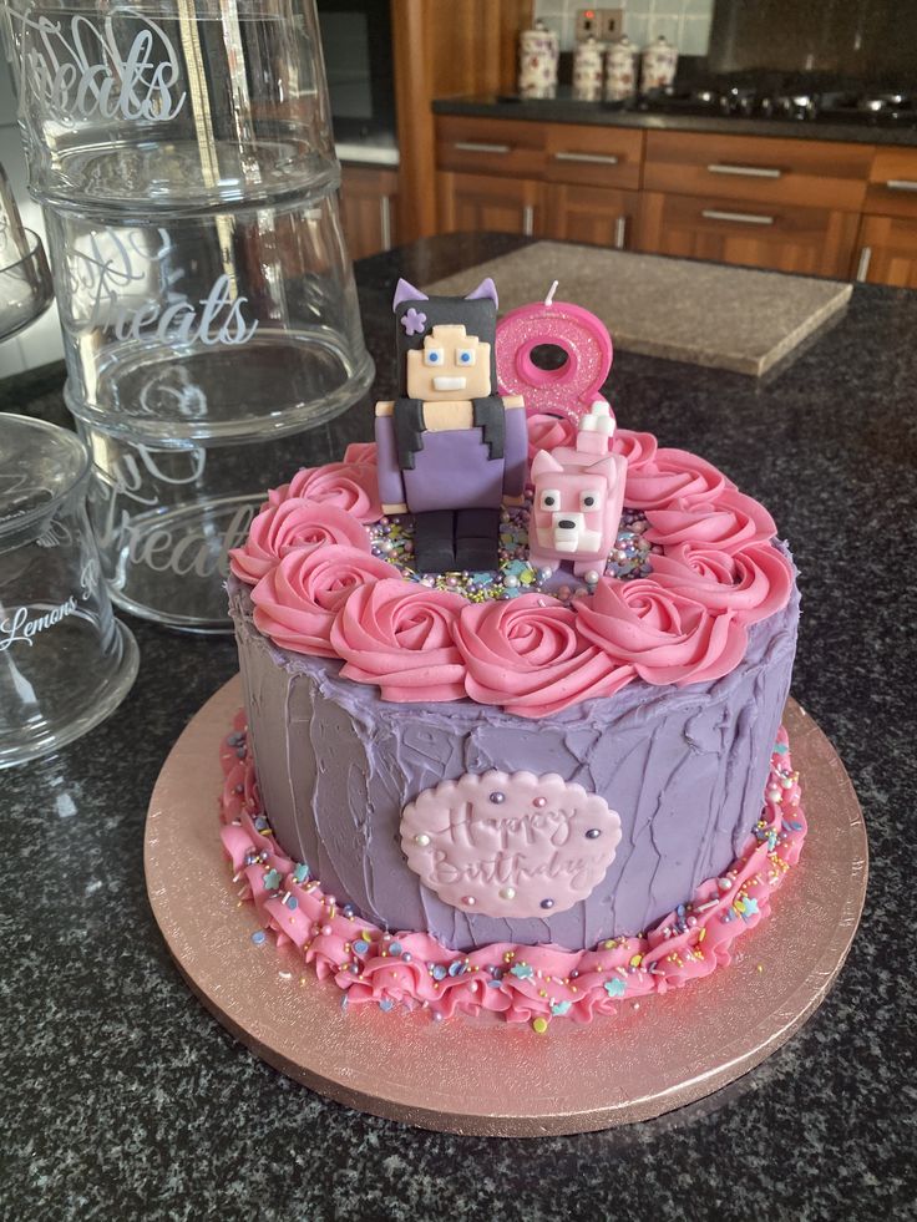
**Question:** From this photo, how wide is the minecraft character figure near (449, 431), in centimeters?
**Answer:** 5.2 cm

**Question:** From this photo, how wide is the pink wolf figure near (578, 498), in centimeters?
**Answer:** 3.1 cm

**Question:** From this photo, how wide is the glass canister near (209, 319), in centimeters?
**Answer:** 13.8 cm

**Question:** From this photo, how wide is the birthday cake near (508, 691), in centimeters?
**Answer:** 18.7 cm

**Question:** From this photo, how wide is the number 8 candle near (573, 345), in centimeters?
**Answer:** 4.6 cm

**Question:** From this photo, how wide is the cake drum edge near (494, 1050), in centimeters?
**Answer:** 22.1 cm

